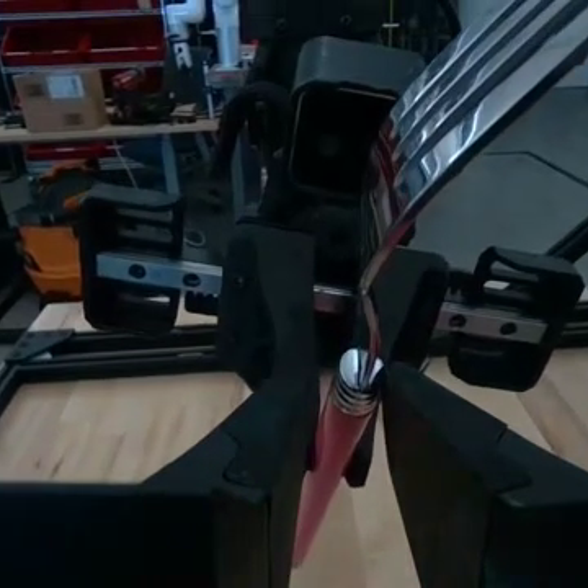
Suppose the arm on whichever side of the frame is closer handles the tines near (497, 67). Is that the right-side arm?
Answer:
Yes.
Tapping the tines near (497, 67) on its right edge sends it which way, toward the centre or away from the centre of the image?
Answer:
Toward the centre.
